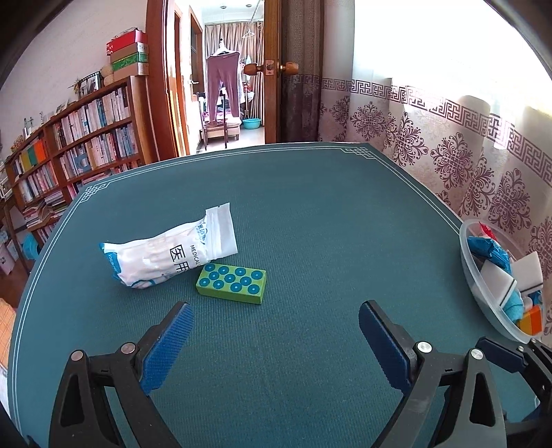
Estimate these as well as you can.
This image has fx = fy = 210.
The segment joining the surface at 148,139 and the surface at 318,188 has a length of 1264 millimeters.
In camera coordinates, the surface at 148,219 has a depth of 267 millimeters.
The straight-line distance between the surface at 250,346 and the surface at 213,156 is 386 millimeters.
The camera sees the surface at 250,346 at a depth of 154 millimeters.
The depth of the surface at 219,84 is 1966 millimeters.
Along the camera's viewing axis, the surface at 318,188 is 323 millimeters out.
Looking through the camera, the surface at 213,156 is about 411 millimeters away.
